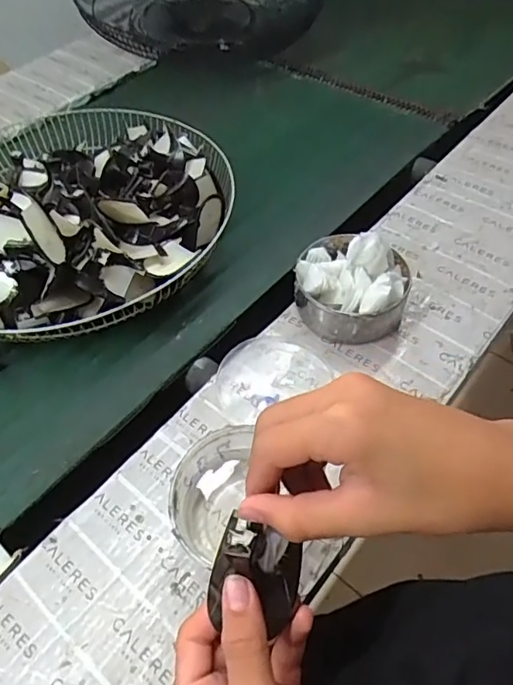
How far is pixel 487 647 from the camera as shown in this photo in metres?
0.351

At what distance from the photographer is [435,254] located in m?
0.665

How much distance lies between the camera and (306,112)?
3.012ft

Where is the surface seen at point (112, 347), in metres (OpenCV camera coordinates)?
(-0.168, 0.006, 0.619)

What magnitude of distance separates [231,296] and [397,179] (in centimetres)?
32.9

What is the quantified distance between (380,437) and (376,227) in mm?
520

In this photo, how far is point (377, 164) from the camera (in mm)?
850

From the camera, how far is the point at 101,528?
0.465 m

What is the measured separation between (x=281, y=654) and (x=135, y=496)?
221 millimetres

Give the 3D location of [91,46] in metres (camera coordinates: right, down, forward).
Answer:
(-0.335, -0.603, 1.056)

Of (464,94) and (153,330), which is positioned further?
(464,94)

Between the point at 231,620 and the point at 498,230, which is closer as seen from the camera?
the point at 231,620

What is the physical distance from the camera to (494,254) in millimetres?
662

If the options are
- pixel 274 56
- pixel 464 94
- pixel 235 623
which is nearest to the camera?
pixel 235 623

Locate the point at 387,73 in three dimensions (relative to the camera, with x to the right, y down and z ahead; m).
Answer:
(0.281, -0.581, 1.145)

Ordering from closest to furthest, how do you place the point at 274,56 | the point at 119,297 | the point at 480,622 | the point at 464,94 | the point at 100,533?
the point at 480,622, the point at 100,533, the point at 119,297, the point at 274,56, the point at 464,94

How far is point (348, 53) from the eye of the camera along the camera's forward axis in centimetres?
108.9

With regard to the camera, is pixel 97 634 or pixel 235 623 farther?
pixel 97 634

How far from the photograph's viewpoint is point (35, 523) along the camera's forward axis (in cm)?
48.8

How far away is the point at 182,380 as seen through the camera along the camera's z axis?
1.969 feet

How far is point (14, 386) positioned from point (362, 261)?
0.399 meters

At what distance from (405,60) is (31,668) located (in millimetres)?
1185

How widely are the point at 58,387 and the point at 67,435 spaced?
6.3 cm
